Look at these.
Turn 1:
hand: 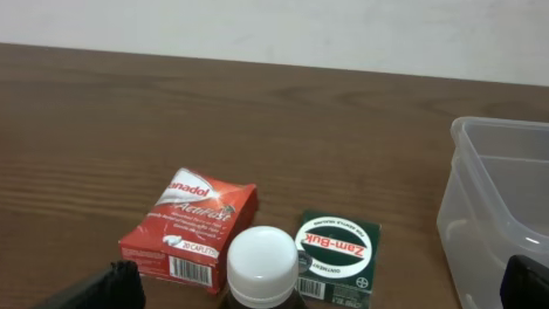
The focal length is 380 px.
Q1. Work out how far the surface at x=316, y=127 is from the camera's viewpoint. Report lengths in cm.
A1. About 45.9cm.

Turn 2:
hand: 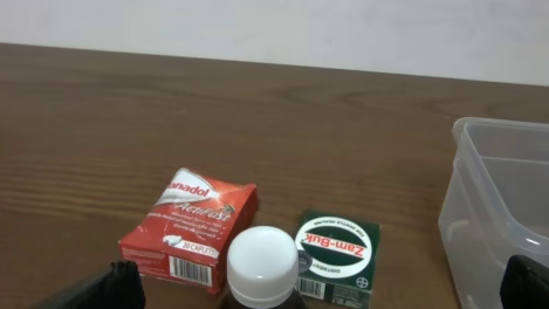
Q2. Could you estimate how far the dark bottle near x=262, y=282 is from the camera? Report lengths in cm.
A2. About 15.4cm.

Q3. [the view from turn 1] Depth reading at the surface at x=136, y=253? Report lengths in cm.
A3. About 27.1cm.

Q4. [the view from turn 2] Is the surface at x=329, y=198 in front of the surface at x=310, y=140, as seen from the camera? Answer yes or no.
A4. Yes.

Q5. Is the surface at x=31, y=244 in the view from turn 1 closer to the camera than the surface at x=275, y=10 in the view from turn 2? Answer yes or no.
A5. Yes.

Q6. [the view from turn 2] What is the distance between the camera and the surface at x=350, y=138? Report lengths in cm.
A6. About 43.9cm.

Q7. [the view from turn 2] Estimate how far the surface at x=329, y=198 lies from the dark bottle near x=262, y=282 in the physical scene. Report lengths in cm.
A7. About 20.9cm.

